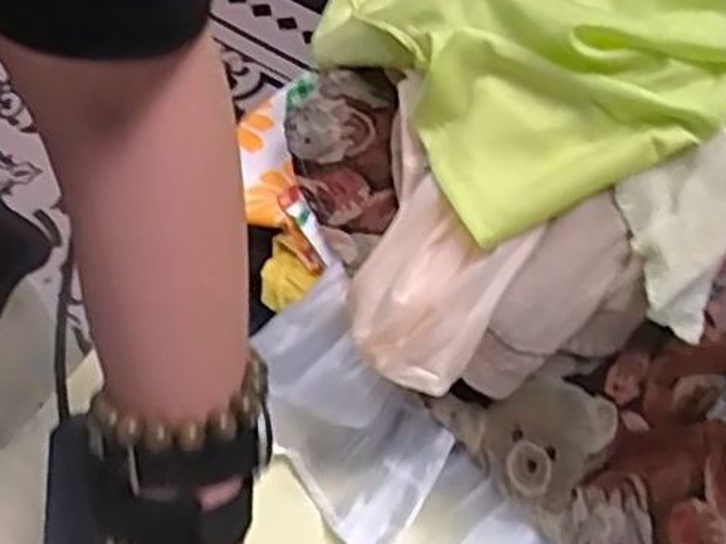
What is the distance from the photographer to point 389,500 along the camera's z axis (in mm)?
557

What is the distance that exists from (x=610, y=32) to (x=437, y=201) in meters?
0.134

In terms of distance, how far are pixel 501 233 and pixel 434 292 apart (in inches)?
2.09

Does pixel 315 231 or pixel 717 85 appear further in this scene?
pixel 315 231

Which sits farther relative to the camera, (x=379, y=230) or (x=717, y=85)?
(x=379, y=230)

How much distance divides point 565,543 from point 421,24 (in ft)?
1.059

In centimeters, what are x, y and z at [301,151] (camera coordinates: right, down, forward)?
(-4.2, -8.4, 60.8)

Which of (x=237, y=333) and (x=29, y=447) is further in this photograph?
(x=29, y=447)

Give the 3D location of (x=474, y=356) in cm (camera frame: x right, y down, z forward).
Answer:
(6.4, 4.8, 51.4)

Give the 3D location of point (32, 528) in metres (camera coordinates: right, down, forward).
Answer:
(-0.191, 0.147, 0.525)

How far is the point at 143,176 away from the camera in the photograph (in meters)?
0.316

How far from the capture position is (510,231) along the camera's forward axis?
0.488m

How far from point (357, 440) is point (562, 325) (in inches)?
6.59

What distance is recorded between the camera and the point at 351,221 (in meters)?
0.573

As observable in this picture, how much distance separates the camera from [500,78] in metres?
0.503

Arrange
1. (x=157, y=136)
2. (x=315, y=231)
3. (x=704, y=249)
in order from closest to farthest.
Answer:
(x=157, y=136) < (x=704, y=249) < (x=315, y=231)

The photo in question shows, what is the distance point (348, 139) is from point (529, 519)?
0.882 ft

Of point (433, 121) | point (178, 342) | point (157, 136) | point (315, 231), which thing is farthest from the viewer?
point (315, 231)

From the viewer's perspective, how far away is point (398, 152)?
0.554 metres

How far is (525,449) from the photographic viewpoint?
547mm

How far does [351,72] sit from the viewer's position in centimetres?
60.9

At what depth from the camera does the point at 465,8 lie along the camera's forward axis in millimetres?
511

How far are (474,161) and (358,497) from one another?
223 millimetres
